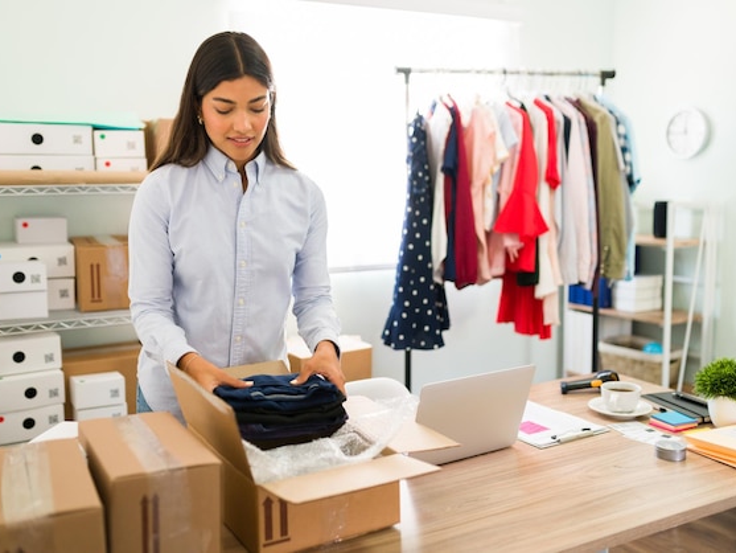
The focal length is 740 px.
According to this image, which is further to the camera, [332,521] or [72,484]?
[332,521]

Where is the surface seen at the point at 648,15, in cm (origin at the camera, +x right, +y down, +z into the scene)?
(164, -153, 439)

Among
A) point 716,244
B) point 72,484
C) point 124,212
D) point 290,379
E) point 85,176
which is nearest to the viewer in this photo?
point 72,484

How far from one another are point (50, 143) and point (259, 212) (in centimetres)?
154

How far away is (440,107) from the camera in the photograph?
3411mm

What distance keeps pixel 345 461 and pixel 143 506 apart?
0.32 m

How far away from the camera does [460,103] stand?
3465mm

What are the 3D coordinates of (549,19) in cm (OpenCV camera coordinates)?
(105, -150, 435)

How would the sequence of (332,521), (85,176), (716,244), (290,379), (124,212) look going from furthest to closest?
(716,244), (124,212), (85,176), (290,379), (332,521)

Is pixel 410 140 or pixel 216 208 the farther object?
pixel 410 140

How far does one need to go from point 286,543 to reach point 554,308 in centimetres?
251

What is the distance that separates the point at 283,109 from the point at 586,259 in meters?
1.60

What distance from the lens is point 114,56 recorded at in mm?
3180

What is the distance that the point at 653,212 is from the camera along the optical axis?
4193 mm

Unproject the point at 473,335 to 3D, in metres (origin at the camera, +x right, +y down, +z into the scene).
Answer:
(0.62, 0.34, 4.35)

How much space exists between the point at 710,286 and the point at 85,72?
129 inches

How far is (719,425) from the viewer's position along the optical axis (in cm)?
185

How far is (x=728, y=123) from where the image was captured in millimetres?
3959

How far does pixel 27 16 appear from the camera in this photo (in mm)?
3005

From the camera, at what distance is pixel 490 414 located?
1.63 metres

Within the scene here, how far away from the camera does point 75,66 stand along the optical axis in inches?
122

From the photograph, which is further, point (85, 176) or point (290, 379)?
point (85, 176)

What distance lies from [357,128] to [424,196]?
0.66 metres
